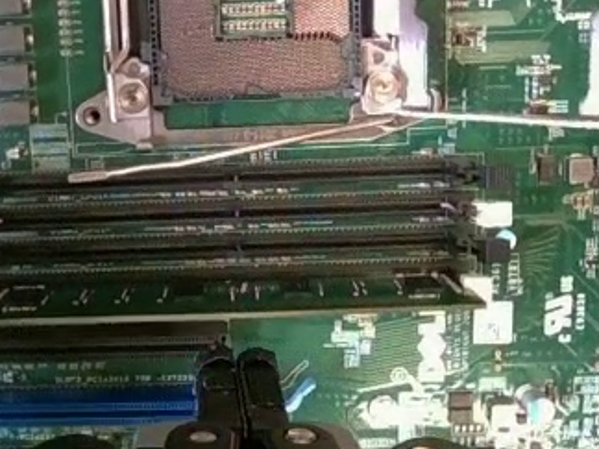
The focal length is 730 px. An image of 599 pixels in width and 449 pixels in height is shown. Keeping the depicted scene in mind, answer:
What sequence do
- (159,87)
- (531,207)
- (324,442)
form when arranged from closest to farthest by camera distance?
1. (324,442)
2. (159,87)
3. (531,207)

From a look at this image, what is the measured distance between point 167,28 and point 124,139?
0.111 ft

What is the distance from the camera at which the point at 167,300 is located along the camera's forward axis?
0.20 metres

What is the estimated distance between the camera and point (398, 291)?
0.671ft

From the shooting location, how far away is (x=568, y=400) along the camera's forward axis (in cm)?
23.7

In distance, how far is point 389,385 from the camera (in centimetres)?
23.1

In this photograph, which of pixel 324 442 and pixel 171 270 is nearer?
pixel 324 442

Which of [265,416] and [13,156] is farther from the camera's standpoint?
[13,156]

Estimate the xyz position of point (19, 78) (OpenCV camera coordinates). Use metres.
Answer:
(-0.077, -0.040, 0.191)

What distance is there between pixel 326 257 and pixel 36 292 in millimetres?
84

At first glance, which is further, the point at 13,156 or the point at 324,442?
the point at 13,156

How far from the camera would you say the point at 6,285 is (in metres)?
0.20

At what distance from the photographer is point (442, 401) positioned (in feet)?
0.77

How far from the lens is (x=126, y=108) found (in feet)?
0.64

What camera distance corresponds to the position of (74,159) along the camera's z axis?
0.20 metres

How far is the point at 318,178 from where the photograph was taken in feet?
0.69

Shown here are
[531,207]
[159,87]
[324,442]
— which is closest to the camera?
[324,442]

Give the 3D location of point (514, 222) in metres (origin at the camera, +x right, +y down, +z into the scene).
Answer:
(0.061, -0.001, 0.223)

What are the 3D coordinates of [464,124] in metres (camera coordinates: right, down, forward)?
(0.046, -0.029, 0.214)

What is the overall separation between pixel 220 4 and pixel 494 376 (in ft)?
0.45

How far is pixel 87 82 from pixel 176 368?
9.1 centimetres

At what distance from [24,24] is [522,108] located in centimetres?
14.2

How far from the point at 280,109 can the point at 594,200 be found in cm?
9.4
